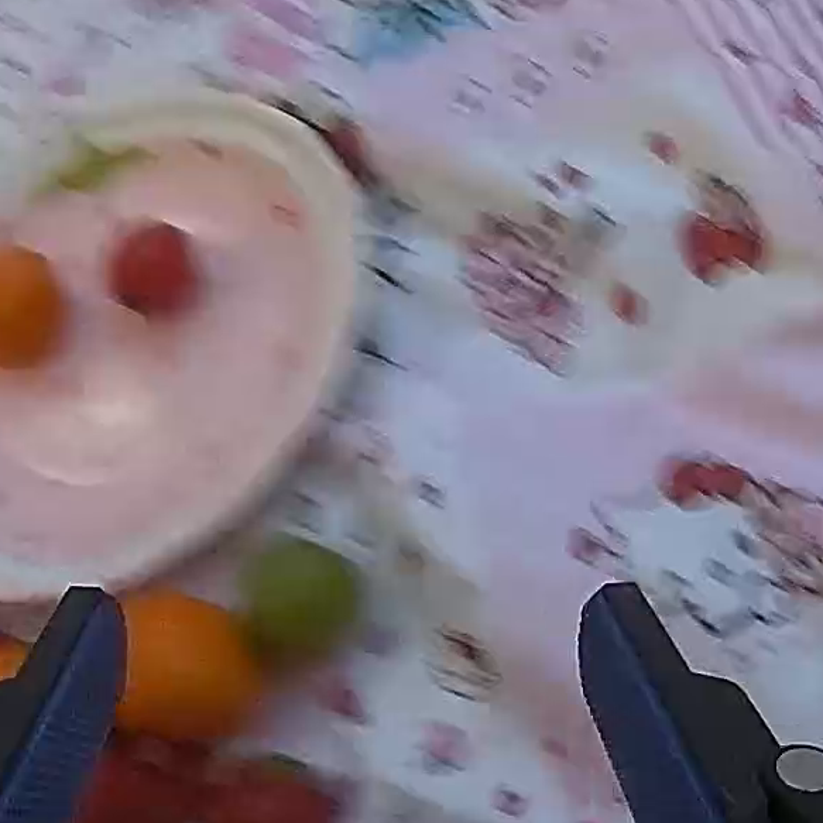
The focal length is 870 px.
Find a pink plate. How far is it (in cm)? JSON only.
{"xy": [85, 467], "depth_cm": 28.3}
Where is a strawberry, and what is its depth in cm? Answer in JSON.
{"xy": [273, 812], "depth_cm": 18.2}
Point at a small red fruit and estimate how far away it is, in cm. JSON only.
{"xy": [155, 271], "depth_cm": 28.5}
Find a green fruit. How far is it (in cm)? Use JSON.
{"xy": [304, 589], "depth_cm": 21.1}
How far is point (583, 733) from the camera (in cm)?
17.9
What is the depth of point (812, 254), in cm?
21.6
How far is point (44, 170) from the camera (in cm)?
33.4
